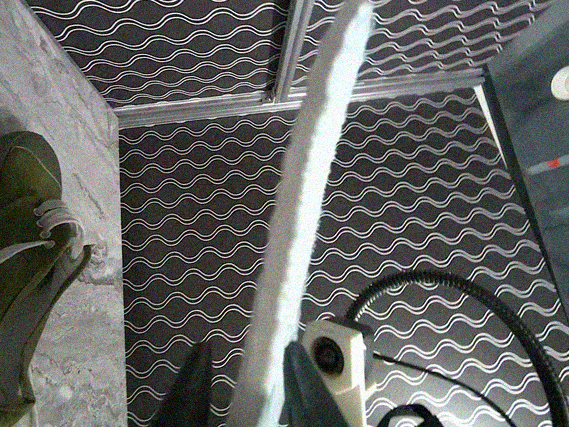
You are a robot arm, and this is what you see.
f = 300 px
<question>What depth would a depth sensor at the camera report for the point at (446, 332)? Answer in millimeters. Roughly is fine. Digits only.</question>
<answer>704</answer>
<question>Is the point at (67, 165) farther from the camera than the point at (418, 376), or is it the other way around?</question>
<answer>point at (418, 376)</answer>
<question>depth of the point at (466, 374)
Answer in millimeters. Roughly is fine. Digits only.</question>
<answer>695</answer>
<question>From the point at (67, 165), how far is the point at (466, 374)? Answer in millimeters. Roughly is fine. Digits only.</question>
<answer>847</answer>
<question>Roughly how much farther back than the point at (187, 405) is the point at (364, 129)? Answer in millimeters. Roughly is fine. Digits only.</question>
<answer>706</answer>
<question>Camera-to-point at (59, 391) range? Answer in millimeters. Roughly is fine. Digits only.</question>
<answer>356</answer>
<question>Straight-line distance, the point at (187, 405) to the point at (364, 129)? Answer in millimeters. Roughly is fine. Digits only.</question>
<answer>780</answer>
